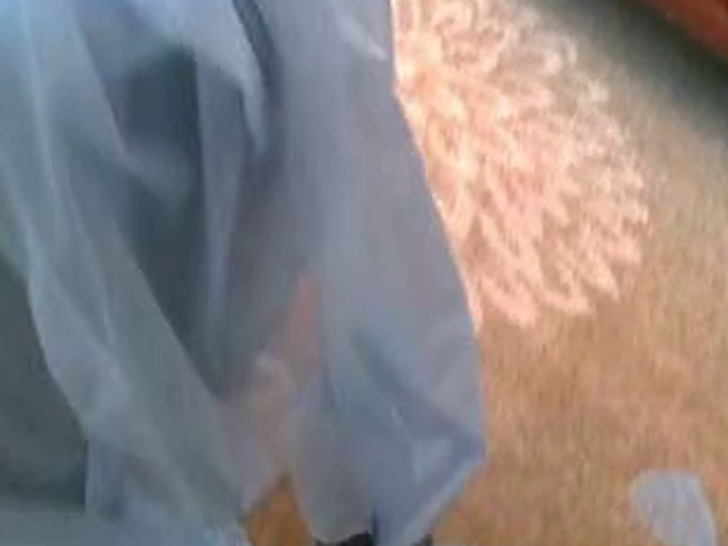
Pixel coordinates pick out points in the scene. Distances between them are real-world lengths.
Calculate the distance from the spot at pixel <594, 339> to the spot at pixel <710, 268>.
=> 16.1 centimetres
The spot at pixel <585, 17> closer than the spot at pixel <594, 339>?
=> no
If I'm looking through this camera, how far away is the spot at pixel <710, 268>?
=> 63.8 centimetres
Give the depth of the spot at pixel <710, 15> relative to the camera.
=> 67.5 centimetres
